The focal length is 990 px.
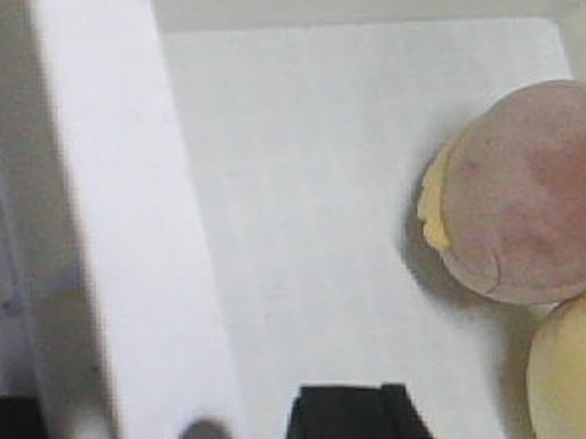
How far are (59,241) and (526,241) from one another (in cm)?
28.2

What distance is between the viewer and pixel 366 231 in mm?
401

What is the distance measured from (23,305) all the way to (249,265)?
0.854 ft

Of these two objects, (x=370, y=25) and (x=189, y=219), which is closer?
(x=189, y=219)

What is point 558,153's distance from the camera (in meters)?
0.362

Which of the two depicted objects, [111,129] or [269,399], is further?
[269,399]

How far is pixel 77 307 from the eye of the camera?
0.093 m

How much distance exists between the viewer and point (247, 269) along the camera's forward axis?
0.370 m

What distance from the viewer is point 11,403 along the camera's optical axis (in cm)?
10.4

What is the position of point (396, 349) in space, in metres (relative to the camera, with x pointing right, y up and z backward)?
(0.040, -0.051, -0.393)

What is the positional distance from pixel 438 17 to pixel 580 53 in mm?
76

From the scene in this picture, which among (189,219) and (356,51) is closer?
(189,219)

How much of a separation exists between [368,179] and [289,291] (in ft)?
0.202

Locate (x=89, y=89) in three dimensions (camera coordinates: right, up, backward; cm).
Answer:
(-2.0, 1.3, -9.6)

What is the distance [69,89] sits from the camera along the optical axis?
9.5 centimetres

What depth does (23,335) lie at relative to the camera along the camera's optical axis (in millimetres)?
111

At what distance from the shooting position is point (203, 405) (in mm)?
91

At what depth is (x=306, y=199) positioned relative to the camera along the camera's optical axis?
391 millimetres

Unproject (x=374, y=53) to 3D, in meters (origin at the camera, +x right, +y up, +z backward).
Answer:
(0.033, 0.069, -0.417)

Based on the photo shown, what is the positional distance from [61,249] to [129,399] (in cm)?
1.8

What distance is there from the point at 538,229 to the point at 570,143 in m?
0.033
